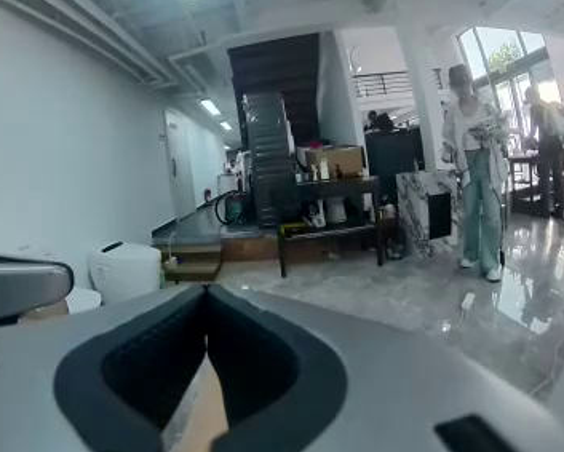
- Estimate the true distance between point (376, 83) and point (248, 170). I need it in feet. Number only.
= 19.5
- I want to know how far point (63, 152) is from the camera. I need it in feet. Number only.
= 4.2
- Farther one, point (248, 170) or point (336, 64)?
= point (248, 170)
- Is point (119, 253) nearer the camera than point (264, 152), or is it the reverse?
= point (119, 253)
